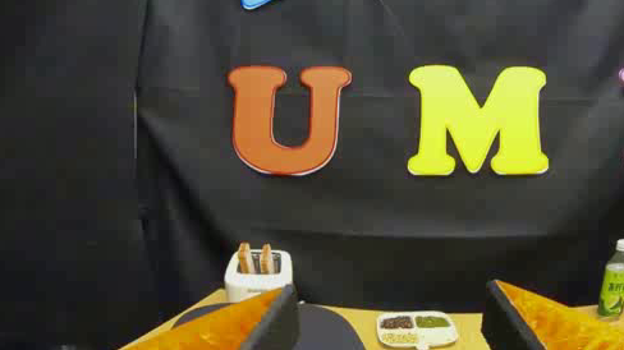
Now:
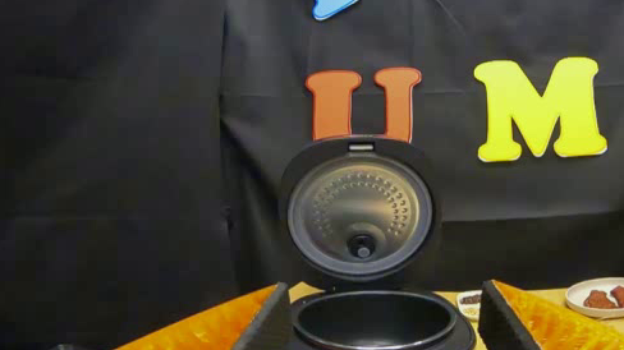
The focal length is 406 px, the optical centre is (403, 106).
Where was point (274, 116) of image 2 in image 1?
[193, 113]
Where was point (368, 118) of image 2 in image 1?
[292, 119]
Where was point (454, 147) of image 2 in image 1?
[382, 157]
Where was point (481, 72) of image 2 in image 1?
[417, 76]
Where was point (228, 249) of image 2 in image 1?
[144, 253]
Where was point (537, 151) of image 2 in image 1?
[472, 166]
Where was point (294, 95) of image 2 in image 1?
[216, 90]
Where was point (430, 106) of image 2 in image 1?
[358, 111]
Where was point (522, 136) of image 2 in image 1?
[457, 149]
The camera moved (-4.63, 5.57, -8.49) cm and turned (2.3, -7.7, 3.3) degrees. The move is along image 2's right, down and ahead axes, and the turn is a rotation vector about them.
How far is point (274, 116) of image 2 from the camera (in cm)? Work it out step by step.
In image 1: (193, 113)
Lens distortion: too large to triangulate
Estimated depth ≈ 108.2 cm
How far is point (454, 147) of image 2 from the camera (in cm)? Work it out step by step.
In image 1: (382, 157)
Lens distortion: too large to triangulate
Estimated depth ≈ 100.4 cm
